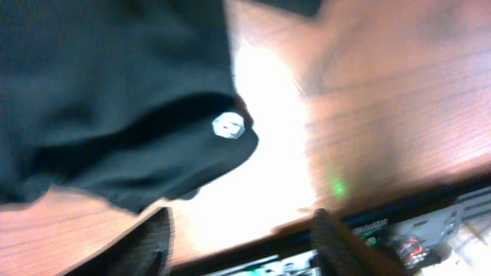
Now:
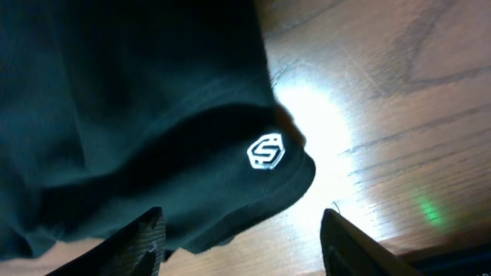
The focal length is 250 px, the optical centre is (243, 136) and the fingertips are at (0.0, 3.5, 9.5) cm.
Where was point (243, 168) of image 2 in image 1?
[211, 135]
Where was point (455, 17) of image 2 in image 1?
[345, 52]
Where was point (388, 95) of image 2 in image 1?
[307, 95]
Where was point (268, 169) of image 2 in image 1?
[233, 138]
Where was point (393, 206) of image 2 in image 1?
[311, 177]
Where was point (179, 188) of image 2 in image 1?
[166, 146]
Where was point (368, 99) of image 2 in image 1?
[296, 97]
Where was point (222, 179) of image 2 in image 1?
[197, 141]
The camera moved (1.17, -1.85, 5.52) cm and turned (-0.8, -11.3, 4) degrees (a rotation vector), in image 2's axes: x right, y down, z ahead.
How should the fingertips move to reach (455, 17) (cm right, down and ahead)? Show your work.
Match in image 1: (345, 52)
Lens distortion: small
With the camera's turn undone = (345, 52) rotated by (0.8, 11.3, -4) degrees = (402, 29)
Disparity in x = 402 - 455 = -53 px
Pixels from centre = 402 - 243 = 159 px
Depth = (focal length · move right - pixels from centre · move ahead) / disparity = (250 · 1.17 - 159 · 5.52) / (-53) = (292.5 - 877.68) / (-53) = -585.18 / (-53) = 11.0 cm
Right of the camera = (x - centre x) · depth / focal length = (455 - 243) · 11.0 / 250 = 9.3 cm
Down from the camera = (y - centre y) · depth / focal length = (17 - 136) · 11.0 / 250 = -5.2 cm
Offset = (right, down, depth) - fingertips = (9.3, -5.2, 11.0) - (0.0, 3.5, 9.5) = (9.3, -8.7, 1.5) cm
Between the fingers? no
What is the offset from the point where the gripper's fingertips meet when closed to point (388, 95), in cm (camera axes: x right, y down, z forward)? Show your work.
Match in image 1: (307, 95)
Lens distortion: small
With the camera's turn undone = (307, 95) rotated by (0.8, 11.3, -4) degrees = (360, 82)
Disparity in x = 360 - 388 = -28 px
Pixels from centre = 360 - 243 = 117 px
Depth = (focal length · move right - pixels from centre · move ahead) / disparity = (250 · 1.17 - 117 · 5.52) / (-28) = (292.5 - 645.84) / (-28) = -353.34 / (-28) = 12.6 cm
Right of the camera = (x - centre x) · depth / focal length = (388 - 243) · 12.6 / 250 = 7.3 cm
Down from the camera = (y - centre y) · depth / focal length = (95 - 136) · 12.6 / 250 = -2.1 cm
Offset = (right, down, depth) - fingertips = (7.3, -2.1, 12.6) - (0.0, 3.5, 9.5) = (7.3, -5.6, 3.1) cm
Between the fingers? no
